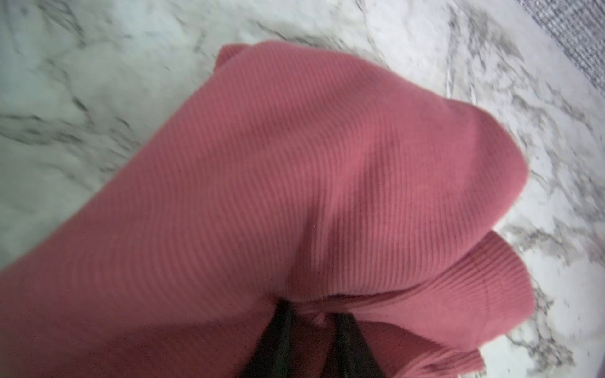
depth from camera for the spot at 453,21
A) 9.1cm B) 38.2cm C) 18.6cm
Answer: C
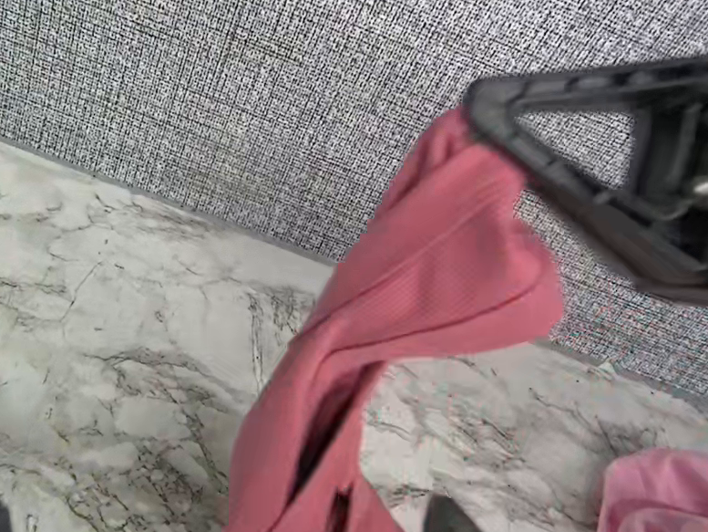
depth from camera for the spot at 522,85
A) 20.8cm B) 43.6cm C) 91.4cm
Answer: A
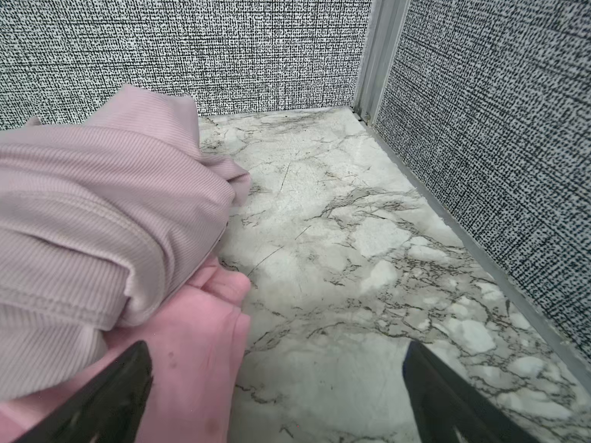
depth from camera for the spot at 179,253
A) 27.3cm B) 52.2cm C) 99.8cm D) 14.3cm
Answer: D
